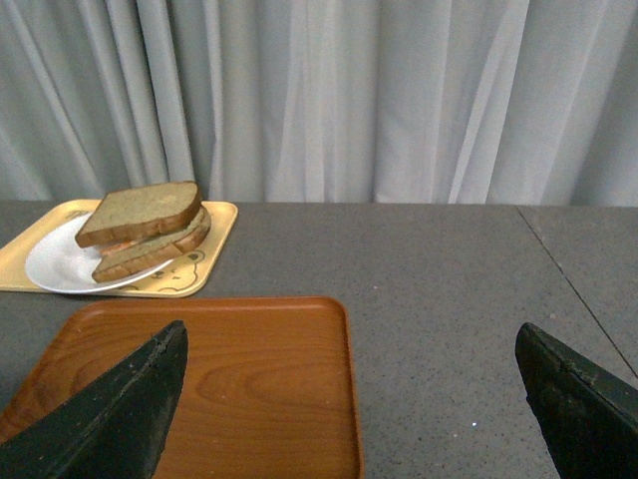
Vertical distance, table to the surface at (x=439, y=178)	2 in
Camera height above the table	13 in
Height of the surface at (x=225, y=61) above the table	9 in
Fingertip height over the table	10 in
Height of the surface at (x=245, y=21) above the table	11 in
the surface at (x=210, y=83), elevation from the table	8 in
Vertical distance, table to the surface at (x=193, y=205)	3 in
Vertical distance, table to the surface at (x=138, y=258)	2 in
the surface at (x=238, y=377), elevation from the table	0 in
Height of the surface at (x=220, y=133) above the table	5 in
